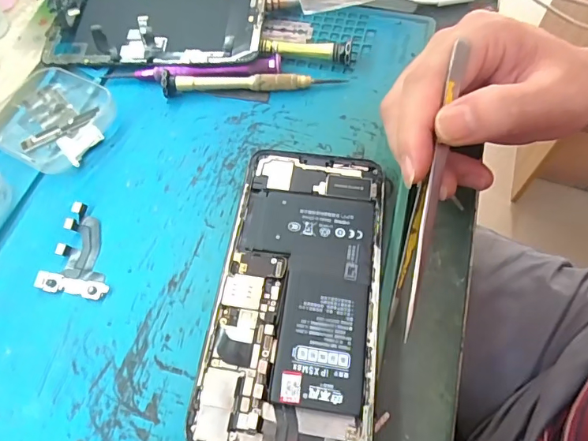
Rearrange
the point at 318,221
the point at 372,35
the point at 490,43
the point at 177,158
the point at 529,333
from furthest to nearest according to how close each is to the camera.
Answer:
the point at 529,333, the point at 372,35, the point at 177,158, the point at 318,221, the point at 490,43

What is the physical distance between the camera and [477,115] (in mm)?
192

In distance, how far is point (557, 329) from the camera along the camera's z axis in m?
0.440

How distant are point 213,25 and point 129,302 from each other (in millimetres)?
219

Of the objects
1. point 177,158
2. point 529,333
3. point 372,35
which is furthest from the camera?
point 529,333

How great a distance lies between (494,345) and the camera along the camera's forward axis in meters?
0.453

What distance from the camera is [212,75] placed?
0.292 metres

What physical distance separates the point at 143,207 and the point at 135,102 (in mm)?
81

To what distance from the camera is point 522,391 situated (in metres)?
0.428

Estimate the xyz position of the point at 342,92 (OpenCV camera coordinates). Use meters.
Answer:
(0.031, -0.083, 0.292)

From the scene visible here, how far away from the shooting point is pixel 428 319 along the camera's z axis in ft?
0.736

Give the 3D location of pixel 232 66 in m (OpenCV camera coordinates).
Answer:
(-0.040, -0.100, 0.289)

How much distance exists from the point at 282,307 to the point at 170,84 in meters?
0.158

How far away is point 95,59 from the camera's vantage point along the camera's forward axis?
29.5 cm

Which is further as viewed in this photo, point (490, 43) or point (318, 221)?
point (318, 221)

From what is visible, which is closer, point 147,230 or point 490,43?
point 490,43

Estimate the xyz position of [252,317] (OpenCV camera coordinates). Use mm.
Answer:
(-20, 45, 217)

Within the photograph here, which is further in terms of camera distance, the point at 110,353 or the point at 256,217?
the point at 256,217

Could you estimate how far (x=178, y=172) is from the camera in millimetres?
262

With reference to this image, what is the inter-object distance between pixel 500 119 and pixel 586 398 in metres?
0.263

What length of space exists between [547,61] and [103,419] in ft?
0.832

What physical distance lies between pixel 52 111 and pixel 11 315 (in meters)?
0.128

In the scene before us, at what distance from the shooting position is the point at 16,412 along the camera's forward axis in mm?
201
